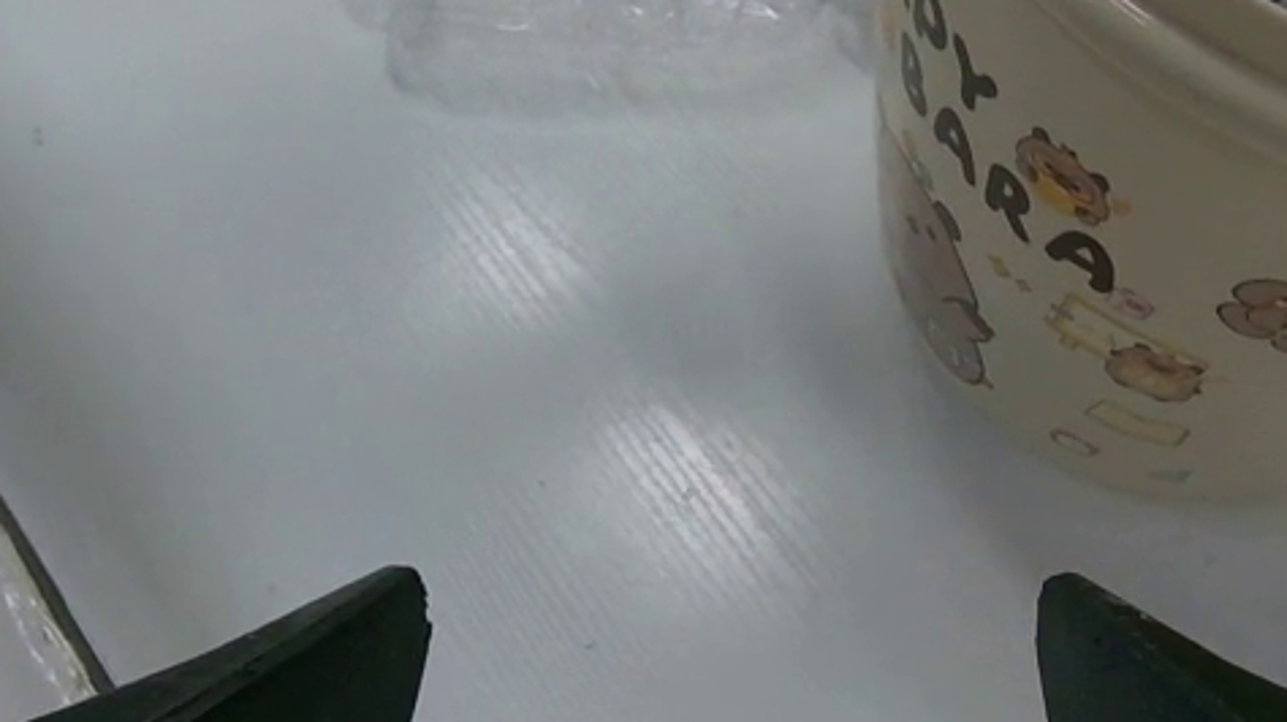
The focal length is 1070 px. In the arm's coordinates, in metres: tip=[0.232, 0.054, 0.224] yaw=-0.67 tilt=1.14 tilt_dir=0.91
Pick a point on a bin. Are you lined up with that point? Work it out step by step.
Bin: pixel (1098, 332)
Going straight down, the gripper lands at: (772, 687)
Gap right in the image ≈ 0.078 m
Gap up in the image ≈ 0.071 m
Image right, in the arm's axes = (cos(yaw), sin(yaw)) = (cos(-0.67), sin(-0.67)) = (0.784, -0.621)
Image up, in the arm's axes = (-sin(yaw), cos(yaw)) = (0.621, 0.784)
Move = gap right · image right + gap up · image up = 0.078 · (0.784, -0.621) + 0.071 · (0.621, 0.784) = (0.105, 0.007) m
New position = tip + move = (0.232, 0.054) + (0.105, 0.007) = (0.337, 0.061) m
Length of the move = √(0.105² + 0.007²) = 0.105 m
Lined up (within 0.02 m)? 0.105 ≥ 0.02, so no
